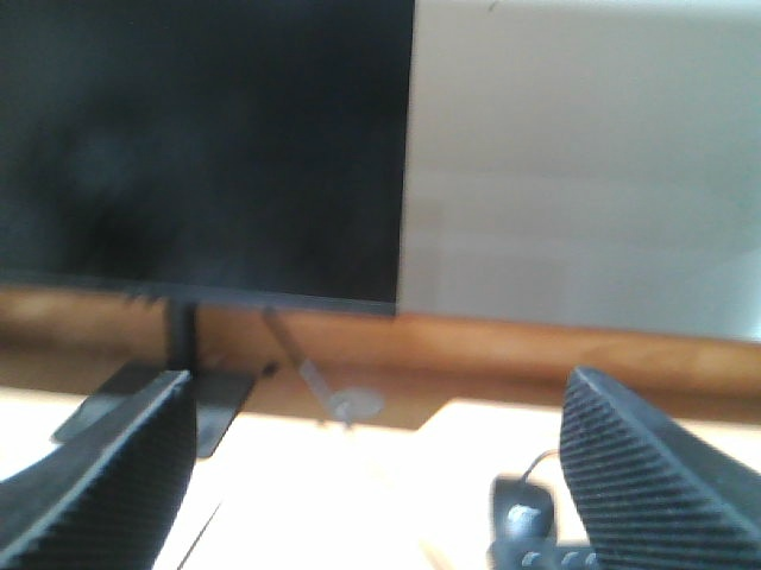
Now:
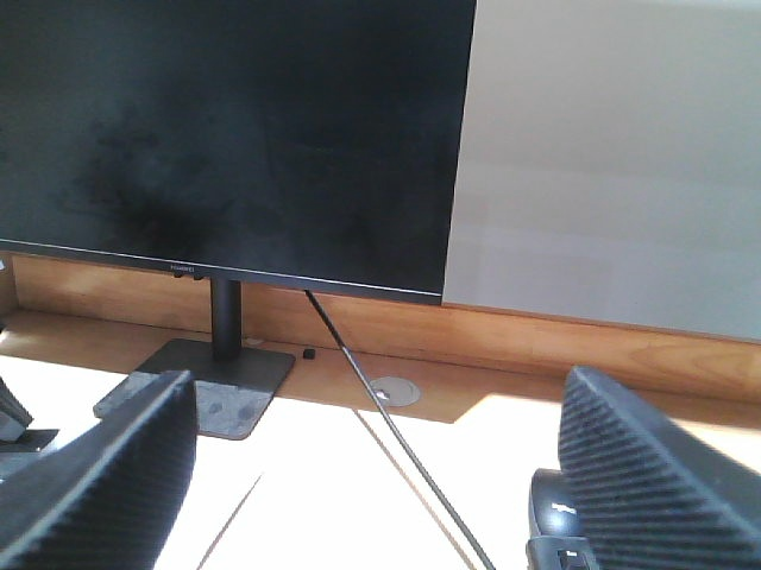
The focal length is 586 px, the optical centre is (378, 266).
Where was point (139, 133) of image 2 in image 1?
[86, 155]
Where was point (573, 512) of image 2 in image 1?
[536, 513]
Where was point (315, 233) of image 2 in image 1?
[270, 249]
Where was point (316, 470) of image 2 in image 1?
[281, 487]
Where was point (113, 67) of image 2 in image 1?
[56, 89]
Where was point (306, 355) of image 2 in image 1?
[267, 371]
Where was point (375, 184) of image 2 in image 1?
[327, 199]
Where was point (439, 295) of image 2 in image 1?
[396, 305]
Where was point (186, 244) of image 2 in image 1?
[138, 265]
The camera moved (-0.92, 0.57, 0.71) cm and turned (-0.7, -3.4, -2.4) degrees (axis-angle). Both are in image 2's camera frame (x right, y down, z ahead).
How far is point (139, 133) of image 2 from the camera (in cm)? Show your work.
Same point in image 1: (86, 155)
Lens distortion: small
With the camera's turn undone = (86, 155) rotated by (0.7, 3.4, 2.4) degrees = (132, 140)
Parallax in x = 132 - 139 = -7 px, too small to triangulate
Depth ~ 57.9 cm
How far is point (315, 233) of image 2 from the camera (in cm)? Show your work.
Same point in image 1: (270, 249)
Lens distortion: small
With the camera's turn undone = (270, 249) rotated by (0.7, 3.4, 2.4) degrees = (307, 238)
Parallax in x = 307 - 315 = -8 px, too small to triangulate
Depth ~ 57.8 cm
